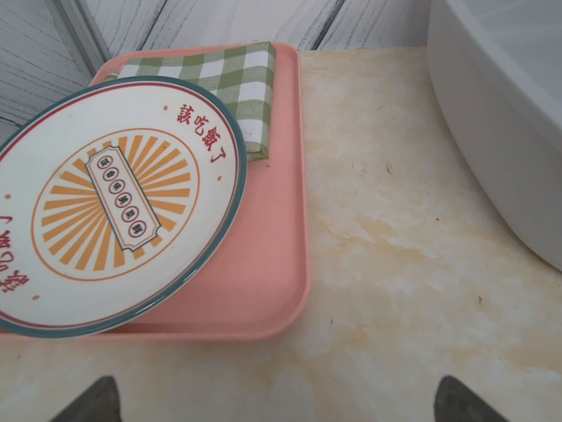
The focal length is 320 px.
> How far sideways must you move the gripper to be aligned with the pink case at column 241, row 299? Measure in centimeters. Reply in plain English.
Looks like 1.4 cm to the left.
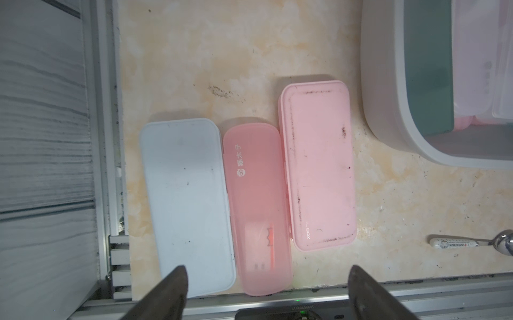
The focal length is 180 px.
> How far sideways must you move the gripper to be aligned with the pink case at column 314, row 112? Measure in centimeters. Reply in plain English.
Looks like 6.5 cm to the right.
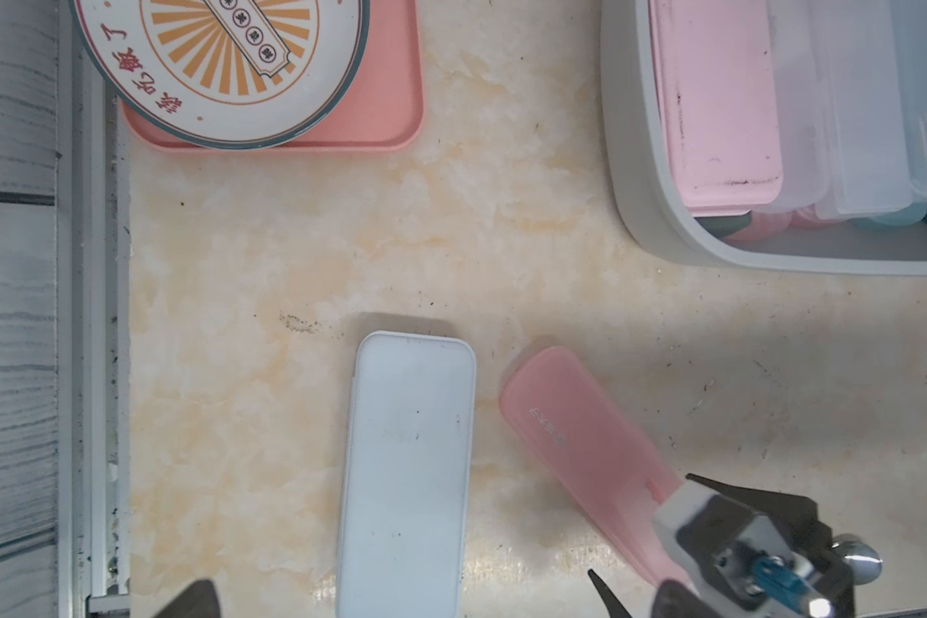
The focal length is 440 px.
> How far sideways must you move the gripper to be aligned with the plate at column 223, row 15? Measure in centimeters. Reply in plain English.
Looks like 14.5 cm to the left.
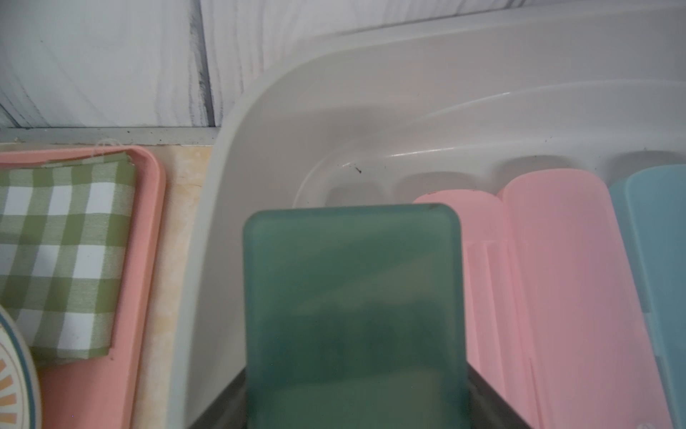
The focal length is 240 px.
> How far sideways must you move the gripper to be aligned with the green checked cloth at column 65, row 203? Measure in centimeters. Reply in plain English.
Looks like 24.5 cm to the left.
